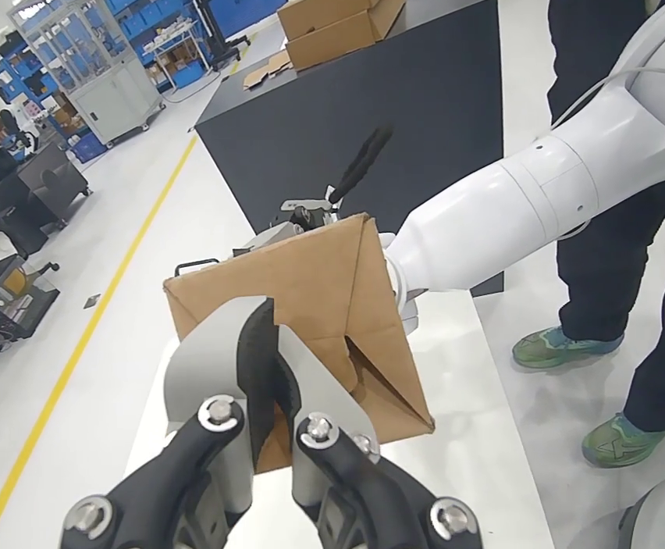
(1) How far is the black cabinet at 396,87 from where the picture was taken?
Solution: around 0.95 m
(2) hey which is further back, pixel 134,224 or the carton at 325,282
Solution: pixel 134,224
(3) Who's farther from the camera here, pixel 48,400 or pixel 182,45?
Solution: pixel 182,45
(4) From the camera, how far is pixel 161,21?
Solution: around 5.19 m
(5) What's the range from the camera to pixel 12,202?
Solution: around 3.31 m
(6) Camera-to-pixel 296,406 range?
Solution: around 0.10 m
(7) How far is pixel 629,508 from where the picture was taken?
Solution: around 0.77 m
